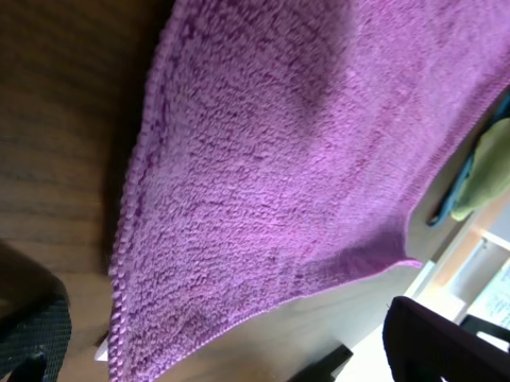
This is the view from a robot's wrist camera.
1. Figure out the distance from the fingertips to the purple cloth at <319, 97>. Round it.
That's about 8 cm.
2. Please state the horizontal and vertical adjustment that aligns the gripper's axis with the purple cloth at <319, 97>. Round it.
The gripper should go 3 cm to the right and 5 cm up.
